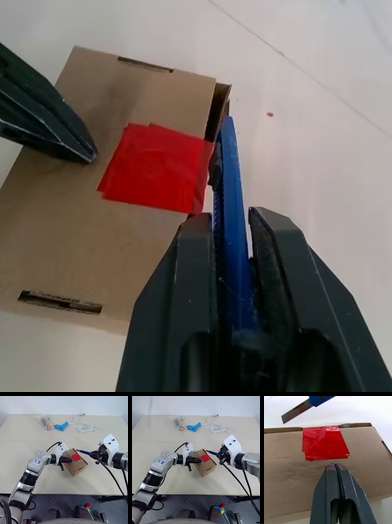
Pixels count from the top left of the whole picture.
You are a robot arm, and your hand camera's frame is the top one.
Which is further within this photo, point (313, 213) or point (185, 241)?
point (313, 213)

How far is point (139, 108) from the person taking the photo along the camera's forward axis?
198 mm

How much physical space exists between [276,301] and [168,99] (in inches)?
6.48

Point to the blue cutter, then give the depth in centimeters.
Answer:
(230, 180), 10.1 centimeters

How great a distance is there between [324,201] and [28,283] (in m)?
0.208

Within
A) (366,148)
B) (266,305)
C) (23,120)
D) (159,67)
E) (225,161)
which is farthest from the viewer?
(366,148)

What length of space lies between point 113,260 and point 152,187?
41 millimetres

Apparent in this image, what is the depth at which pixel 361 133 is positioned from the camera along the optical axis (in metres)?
0.299

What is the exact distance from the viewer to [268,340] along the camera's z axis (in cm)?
6.1

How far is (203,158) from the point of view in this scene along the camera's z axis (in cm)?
18.5

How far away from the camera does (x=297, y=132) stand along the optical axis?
28.9 centimetres

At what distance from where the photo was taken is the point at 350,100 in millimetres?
315

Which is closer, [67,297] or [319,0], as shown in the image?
[67,297]

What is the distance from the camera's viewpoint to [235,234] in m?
0.081

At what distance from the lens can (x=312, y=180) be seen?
27.0 centimetres

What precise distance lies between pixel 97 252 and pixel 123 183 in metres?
0.037

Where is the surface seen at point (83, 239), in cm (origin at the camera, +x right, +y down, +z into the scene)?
(-4.9, 1.9, 15.3)

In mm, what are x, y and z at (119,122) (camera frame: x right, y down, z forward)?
(-41, -40, 190)
